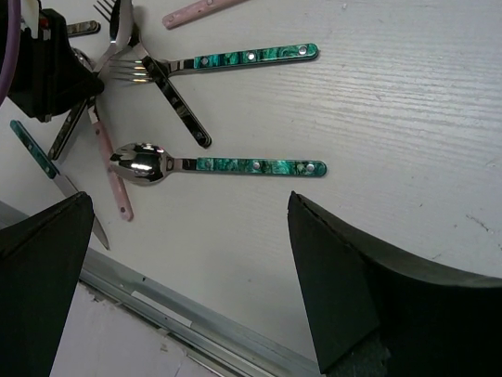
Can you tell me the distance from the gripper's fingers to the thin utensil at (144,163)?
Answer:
219 millimeters
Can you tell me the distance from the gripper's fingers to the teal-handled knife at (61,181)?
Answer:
337 millimeters
